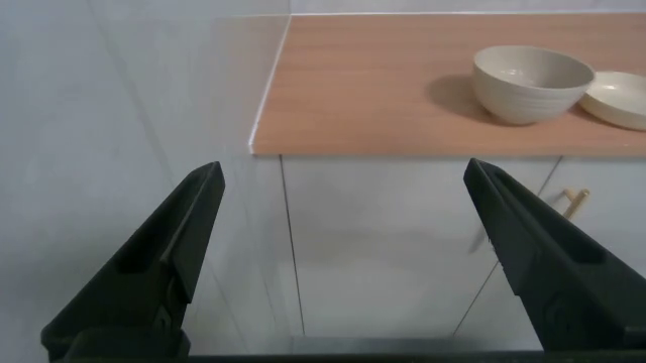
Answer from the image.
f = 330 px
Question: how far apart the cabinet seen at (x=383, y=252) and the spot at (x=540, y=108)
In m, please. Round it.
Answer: 0.34 meters.

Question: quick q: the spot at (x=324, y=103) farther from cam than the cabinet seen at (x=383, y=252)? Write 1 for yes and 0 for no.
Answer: 0

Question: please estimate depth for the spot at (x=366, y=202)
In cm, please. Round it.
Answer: 51 centimeters.

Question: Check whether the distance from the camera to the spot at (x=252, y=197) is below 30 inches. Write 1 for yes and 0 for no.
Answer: 1

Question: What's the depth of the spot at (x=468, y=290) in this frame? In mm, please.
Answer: 695 millimeters.

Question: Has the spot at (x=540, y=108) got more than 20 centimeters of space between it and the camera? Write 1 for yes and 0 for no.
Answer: 1

